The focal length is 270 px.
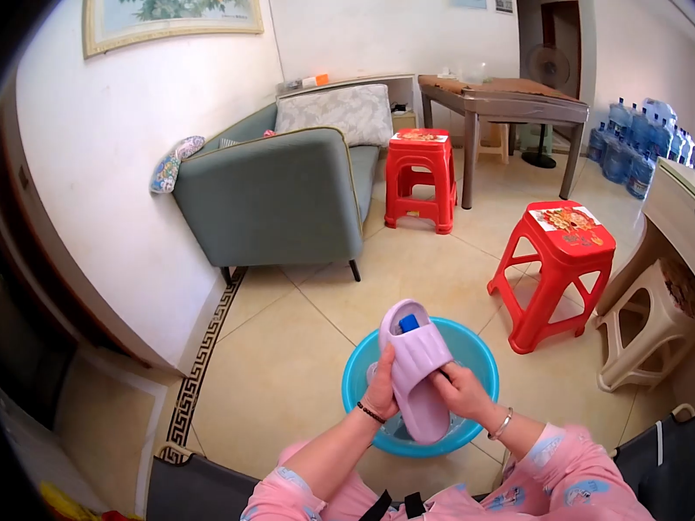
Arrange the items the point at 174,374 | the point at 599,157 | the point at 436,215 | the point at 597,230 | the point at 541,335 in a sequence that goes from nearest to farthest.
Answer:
the point at 597,230 → the point at 541,335 → the point at 174,374 → the point at 436,215 → the point at 599,157

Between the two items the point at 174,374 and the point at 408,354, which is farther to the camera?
the point at 174,374

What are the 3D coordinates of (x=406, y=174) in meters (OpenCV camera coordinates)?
(0.374, -0.558, 1.645)

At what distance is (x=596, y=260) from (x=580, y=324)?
396 mm

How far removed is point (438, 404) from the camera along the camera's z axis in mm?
374

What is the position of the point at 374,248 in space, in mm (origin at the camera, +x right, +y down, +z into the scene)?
(144, -63, 1428)

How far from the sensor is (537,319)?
2.367 ft

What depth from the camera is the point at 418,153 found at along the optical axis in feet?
3.950

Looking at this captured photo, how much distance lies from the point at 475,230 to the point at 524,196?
754 millimetres

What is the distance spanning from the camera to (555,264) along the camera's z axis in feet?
1.993

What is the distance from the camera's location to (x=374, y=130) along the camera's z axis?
1.570 m

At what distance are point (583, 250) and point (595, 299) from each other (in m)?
0.328

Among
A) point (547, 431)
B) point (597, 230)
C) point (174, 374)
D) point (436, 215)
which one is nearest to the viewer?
point (547, 431)

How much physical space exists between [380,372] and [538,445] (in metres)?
0.271

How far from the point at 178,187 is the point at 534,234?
4.325 ft

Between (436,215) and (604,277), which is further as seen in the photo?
(436,215)

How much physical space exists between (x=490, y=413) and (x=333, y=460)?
238 mm

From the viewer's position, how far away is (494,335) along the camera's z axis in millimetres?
899

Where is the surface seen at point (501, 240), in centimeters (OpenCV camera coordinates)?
(87.9, -11.9, 135.9)

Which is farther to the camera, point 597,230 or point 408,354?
point 597,230

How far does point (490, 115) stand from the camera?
3.642 ft

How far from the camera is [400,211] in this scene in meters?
1.408

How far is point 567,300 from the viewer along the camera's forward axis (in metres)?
0.802
